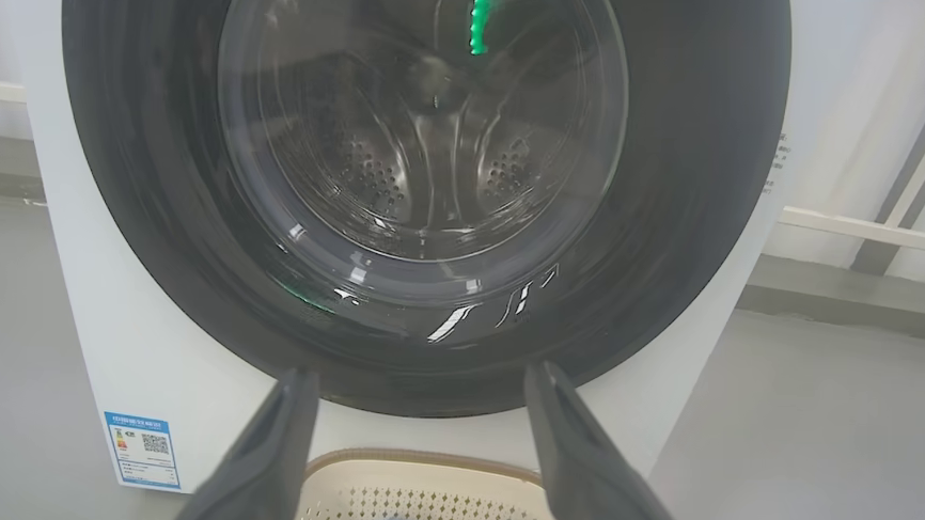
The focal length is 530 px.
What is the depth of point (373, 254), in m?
0.480
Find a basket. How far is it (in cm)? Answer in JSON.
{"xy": [395, 489], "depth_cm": 57.1}
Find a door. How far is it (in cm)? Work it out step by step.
Position in the image: (693, 180)
Edge pixels: (89, 164), (769, 164)
Size in the image = 769 - 89 = 680 px
Actual size ~ 48.7 cm
Distance from the camera = focal length * actual size / size in the image = 530 * 48.7 / 680 = 38.0 cm
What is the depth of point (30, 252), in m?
1.073
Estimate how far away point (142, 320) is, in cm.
48.3
